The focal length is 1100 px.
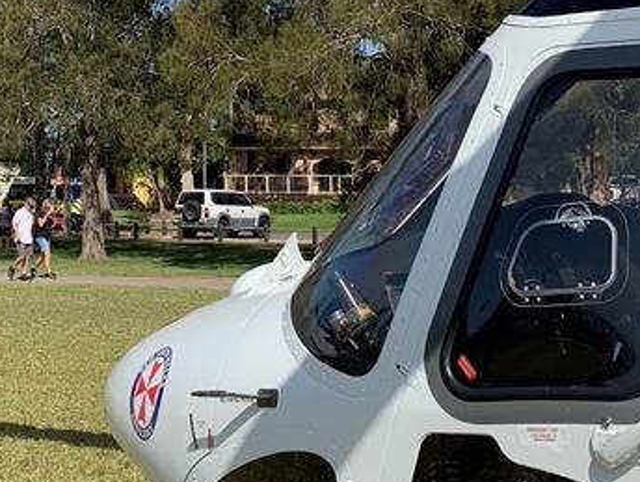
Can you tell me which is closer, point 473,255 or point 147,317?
point 473,255

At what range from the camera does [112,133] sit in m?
26.8

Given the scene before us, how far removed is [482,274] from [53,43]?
25.2 meters

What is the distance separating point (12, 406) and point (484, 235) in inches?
270

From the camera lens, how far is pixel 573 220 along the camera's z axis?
9.46 feet

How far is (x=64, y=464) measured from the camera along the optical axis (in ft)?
23.2

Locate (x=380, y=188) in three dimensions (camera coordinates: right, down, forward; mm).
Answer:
(188, -164, 3494)

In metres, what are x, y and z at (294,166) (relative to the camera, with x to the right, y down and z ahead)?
(-1.66, -4.86, 71.97)

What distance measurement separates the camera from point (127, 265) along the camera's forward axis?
27.9 metres

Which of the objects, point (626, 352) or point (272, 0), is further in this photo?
point (272, 0)

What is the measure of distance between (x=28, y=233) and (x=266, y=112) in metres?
5.68

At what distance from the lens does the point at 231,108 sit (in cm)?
2362

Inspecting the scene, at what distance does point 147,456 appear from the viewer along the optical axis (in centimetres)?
392

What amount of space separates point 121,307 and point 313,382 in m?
13.9

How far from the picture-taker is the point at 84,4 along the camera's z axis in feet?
87.5

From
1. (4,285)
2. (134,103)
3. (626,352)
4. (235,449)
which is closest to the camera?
(626,352)

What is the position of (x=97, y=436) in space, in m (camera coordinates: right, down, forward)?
(-1.63, 1.43, 7.92)

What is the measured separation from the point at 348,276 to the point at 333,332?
0.18 m

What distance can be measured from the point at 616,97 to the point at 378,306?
34.5 inches

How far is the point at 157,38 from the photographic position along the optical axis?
27462mm

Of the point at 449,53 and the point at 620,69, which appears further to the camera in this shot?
the point at 449,53

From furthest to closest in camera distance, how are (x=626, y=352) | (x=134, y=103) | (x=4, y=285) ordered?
(x=134, y=103), (x=4, y=285), (x=626, y=352)

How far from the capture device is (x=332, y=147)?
23.9 metres
